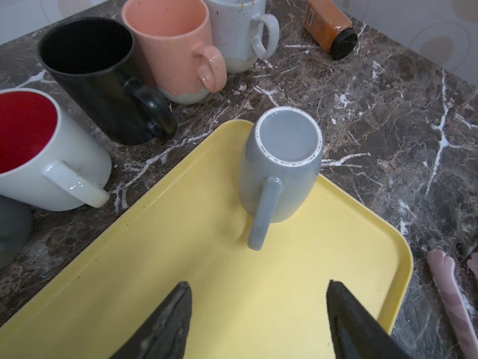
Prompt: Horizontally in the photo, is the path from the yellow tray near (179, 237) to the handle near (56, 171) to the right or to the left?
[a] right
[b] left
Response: b

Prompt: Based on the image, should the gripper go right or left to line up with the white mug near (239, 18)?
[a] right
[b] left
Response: b

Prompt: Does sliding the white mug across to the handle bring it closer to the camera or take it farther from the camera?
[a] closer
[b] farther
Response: a

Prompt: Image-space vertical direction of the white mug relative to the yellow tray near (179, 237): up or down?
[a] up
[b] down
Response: a

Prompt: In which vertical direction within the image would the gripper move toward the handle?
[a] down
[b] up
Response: b

